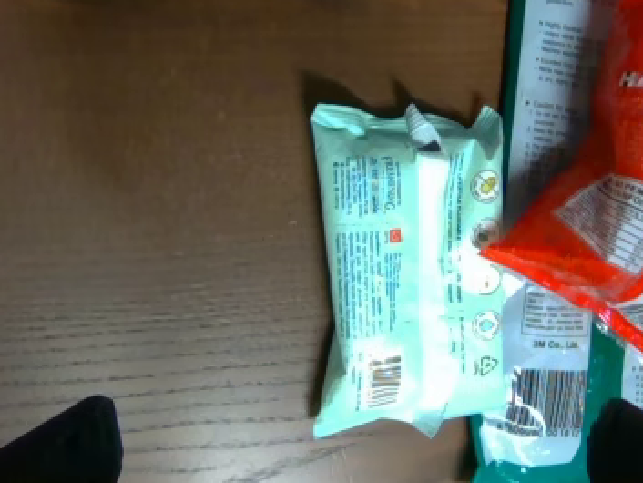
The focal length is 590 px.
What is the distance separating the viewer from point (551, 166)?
0.248 metres

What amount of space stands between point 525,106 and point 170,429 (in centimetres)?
19.6

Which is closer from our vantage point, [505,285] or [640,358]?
[505,285]

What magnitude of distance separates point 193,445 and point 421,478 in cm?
10.4

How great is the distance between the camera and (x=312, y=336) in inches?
9.75

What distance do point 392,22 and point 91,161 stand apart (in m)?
0.129

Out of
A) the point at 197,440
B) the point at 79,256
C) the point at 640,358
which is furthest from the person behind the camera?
the point at 640,358

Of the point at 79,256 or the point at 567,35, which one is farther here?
the point at 567,35

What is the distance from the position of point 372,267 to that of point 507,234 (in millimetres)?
61

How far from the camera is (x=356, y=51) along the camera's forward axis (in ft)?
0.771

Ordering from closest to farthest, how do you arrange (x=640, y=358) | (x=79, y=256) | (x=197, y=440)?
(x=79, y=256), (x=197, y=440), (x=640, y=358)

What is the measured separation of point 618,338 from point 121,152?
227 millimetres

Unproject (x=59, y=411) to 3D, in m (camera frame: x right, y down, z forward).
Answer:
(-0.098, 0.063, 0.228)

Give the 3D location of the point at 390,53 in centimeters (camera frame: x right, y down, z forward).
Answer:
(2.8, -7.7, 23.8)

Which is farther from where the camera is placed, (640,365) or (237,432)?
(640,365)

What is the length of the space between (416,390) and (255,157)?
11.2 cm

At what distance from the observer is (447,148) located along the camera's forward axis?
0.224 m

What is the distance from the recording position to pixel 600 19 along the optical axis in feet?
0.802

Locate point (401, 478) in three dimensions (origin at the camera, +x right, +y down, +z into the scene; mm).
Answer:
(36, 106, 267)

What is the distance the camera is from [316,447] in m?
0.255

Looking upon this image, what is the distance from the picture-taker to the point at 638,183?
0.675 ft

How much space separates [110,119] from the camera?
0.217m

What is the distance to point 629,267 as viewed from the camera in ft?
0.681
